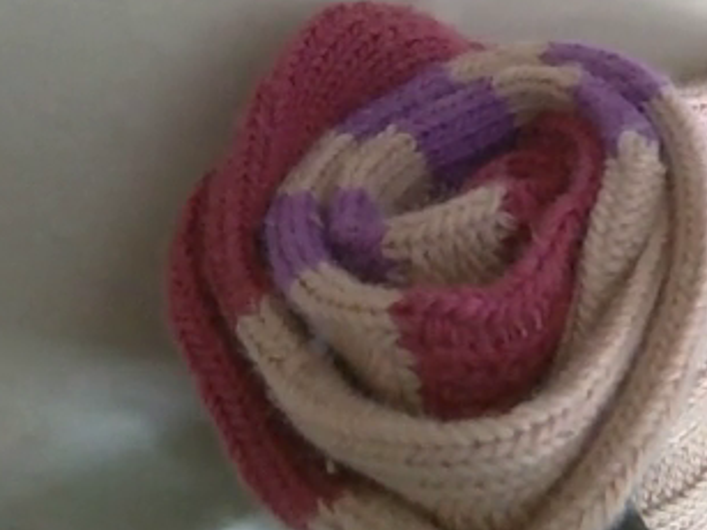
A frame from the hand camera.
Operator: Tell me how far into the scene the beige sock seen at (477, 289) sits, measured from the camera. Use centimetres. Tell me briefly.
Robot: Close to 7.4 cm.
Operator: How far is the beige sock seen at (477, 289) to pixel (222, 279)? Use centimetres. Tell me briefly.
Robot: 2.2 cm
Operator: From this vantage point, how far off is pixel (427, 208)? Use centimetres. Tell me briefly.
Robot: About 8.6 cm from the camera.
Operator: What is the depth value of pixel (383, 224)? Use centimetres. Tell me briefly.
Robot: Maybe 8.2 cm.
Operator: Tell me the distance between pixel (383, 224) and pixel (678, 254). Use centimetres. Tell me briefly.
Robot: Looks like 2.6 cm.
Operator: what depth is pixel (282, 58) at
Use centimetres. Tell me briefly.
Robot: 8.6 cm from the camera.
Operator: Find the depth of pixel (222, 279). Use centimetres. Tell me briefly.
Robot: About 8.0 cm.
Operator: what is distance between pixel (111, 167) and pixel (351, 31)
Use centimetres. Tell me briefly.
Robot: That's roughly 2.6 cm.
